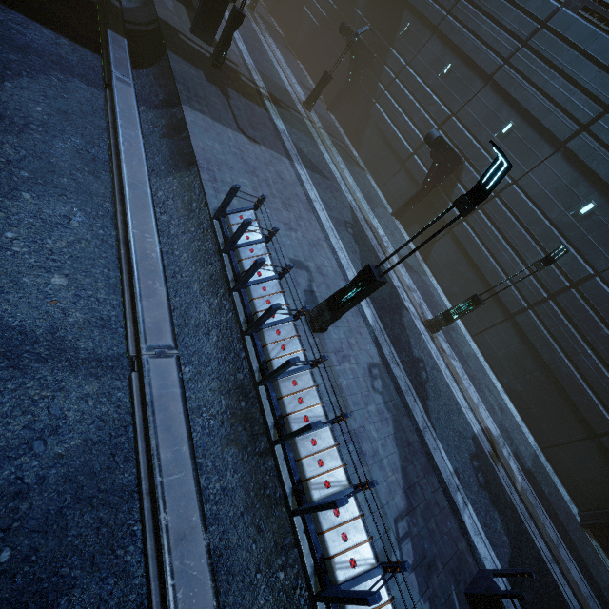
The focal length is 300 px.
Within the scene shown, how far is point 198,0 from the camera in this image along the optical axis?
16.1 m

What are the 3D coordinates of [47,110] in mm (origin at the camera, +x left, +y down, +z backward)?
(7000, -5266, -8281)

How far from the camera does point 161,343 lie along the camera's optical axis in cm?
599

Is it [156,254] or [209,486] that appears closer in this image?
[209,486]

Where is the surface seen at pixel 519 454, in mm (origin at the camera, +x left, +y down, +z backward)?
(-8941, 6245, -12688)

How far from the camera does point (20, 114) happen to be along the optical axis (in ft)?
25.2

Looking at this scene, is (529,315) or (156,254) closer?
(156,254)

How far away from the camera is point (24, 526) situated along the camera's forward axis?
4.16 meters

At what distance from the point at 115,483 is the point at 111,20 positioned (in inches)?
627

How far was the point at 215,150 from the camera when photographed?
34.6 ft

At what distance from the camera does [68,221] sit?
6.95 m

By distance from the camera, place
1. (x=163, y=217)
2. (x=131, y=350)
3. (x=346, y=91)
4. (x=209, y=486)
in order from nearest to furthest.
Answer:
(x=209, y=486) → (x=131, y=350) → (x=163, y=217) → (x=346, y=91)

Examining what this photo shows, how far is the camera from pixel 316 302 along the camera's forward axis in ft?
31.0

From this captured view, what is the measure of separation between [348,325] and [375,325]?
156cm

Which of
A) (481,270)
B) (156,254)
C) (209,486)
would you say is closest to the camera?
(209,486)

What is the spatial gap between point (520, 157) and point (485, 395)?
12401 mm

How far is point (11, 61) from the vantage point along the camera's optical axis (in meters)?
8.45

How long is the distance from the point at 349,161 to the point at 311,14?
1954 centimetres

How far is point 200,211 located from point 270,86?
14895 millimetres

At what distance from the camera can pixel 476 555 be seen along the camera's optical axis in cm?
782

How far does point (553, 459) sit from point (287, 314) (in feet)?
51.6

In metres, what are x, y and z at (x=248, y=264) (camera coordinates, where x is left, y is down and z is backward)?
(1.42, -1.03, -7.75)

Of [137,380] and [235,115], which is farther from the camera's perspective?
[235,115]
